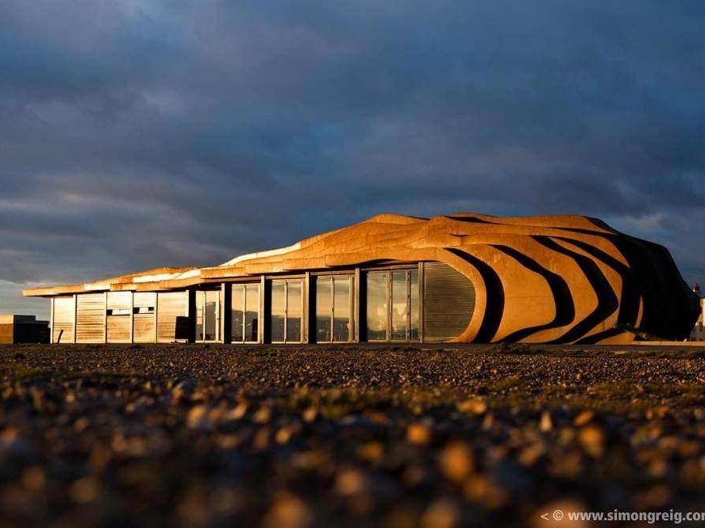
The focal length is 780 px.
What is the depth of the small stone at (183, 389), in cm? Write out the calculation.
Edges: (170, 391), (195, 391)
Actual size ≈ 25.9 cm
Size in pixels = 195 - 170 = 25 px
Distance from the camera = focal length · actual size / size in pixels = 780 · 25.9 / 25 = 808.1 cm
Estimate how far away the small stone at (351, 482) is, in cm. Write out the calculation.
Edges: (335, 482), (371, 482)
Actual size ≈ 15.3 cm
Size in pixels = 371 - 335 = 36 px
Distance from the camera = focal length · actual size / size in pixels = 780 · 15.3 / 36 = 331.5 cm
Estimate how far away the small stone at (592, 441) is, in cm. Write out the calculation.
Edges: (593, 425), (593, 456)
Actual size ≈ 20.6 cm
Size in pixels = 456 - 425 = 31 px
Distance from the camera = focal length · actual size / size in pixels = 780 · 20.6 / 31 = 518.3 cm
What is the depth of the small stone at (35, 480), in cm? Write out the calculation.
Edges: (33, 466), (33, 491)
Actual size ≈ 10.8 cm
Size in pixels = 491 - 466 = 25 px
Distance from the camera = focal length · actual size / size in pixels = 780 · 10.8 / 25 = 337.0 cm
